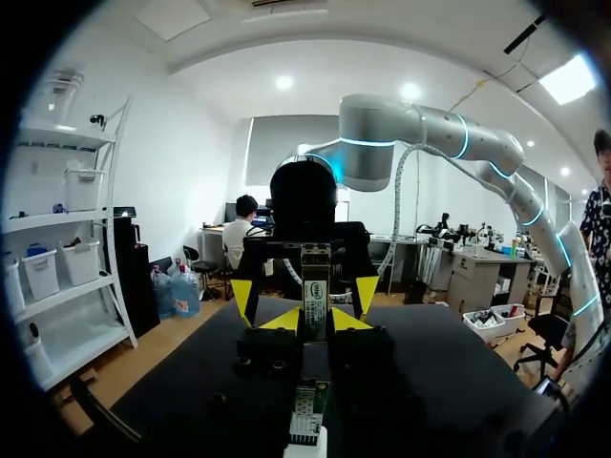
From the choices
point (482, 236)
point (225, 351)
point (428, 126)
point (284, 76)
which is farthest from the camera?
point (482, 236)

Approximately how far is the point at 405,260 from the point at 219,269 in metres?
2.727

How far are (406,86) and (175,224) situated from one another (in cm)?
324.1

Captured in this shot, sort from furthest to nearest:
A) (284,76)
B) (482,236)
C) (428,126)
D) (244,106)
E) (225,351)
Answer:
(244,106), (482,236), (284,76), (225,351), (428,126)

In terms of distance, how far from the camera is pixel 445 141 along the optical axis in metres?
0.281

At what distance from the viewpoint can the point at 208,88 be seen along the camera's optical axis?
185.6cm

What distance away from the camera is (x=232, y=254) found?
6.391 feet

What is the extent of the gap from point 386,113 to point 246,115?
3393 mm

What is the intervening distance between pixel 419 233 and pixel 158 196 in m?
3.064

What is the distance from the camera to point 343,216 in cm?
290.0

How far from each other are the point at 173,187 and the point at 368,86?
2649 millimetres

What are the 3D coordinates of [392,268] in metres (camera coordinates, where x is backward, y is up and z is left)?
(-2.508, -0.469, -1.038)

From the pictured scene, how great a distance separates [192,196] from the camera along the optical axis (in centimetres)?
227.0

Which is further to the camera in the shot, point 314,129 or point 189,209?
point 314,129

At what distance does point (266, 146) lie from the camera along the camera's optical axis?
9.733 feet

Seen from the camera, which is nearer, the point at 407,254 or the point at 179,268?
the point at 179,268

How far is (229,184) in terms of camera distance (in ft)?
10.162

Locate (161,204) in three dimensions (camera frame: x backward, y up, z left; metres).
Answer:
(-1.751, 0.321, 1.707)

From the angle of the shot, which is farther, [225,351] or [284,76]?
[284,76]

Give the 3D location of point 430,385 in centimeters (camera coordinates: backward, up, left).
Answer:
(-22.9, -26.2, -19.9)

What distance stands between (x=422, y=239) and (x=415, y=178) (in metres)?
0.998

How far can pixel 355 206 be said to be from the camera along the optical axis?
2.877 m

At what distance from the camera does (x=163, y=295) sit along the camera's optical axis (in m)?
1.372
